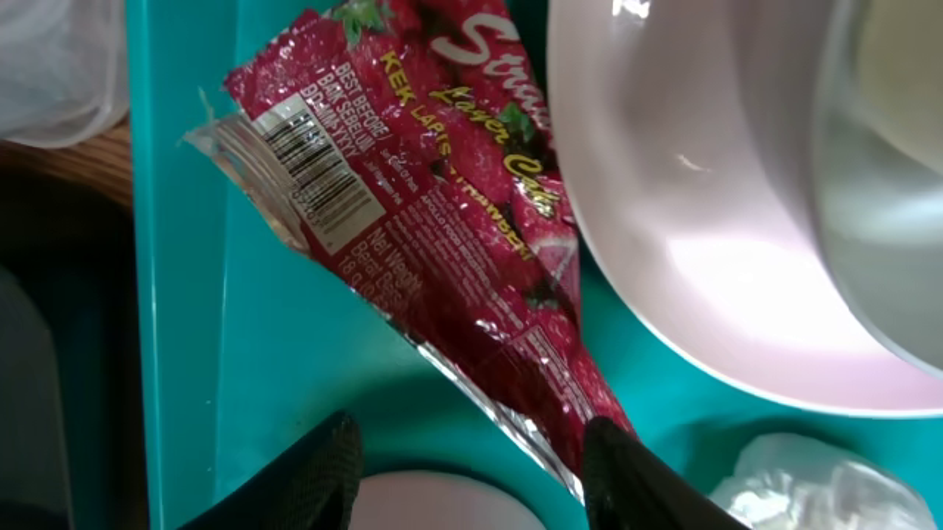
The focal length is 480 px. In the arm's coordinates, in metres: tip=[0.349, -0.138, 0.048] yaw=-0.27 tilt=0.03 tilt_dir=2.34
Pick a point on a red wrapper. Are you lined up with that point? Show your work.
Red wrapper: at (385, 147)
Going straight down, the gripper lands at: (471, 372)
Gap right in the image ≈ -0.020 m
Gap up in the image ≈ 0.049 m
Image right, in the arm's axes = (cos(yaw), sin(yaw)) = (cos(-0.27), sin(-0.27)) = (0.964, -0.267)
Image up, in the arm's axes = (-sin(yaw), cos(yaw)) = (0.267, 0.964)
Move = gap right × image right + gap up × image up = -0.020 × (0.964, -0.267) + 0.049 × (0.267, 0.964) = (-0.006, 0.053) m
Target = tip + move = (0.349, -0.138) + (-0.006, 0.053) = (0.343, -0.085) m
Distance to move = √((-0.006)² + 0.053²) = 0.053 m
Lined up (within 0.02 m)? 0.053 ≥ 0.02, so no
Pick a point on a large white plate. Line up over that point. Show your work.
Large white plate: at (682, 74)
Going straight down, the gripper lands at: (471, 372)
Gap right in the image ≈ 0.046 m
Gap up in the image ≈ 0.066 m
Image right, in the arm's axes = (cos(yaw), sin(yaw)) = (cos(-0.27), sin(-0.27)) = (0.964, -0.267)
Image up, in the arm's axes = (-sin(yaw), cos(yaw)) = (0.267, 0.964)
Move = gap right × image right + gap up × image up = 0.046 × (0.964, -0.267) + 0.066 × (0.267, 0.964) = (0.062, 0.051) m
Target = tip + move = (0.349, -0.138) + (0.062, 0.051) = (0.411, -0.087) m
Distance to move = √(0.062² + 0.051²) = 0.080 m
Already lined up (within 0.02 m)? 0.080 ≥ 0.02, so no
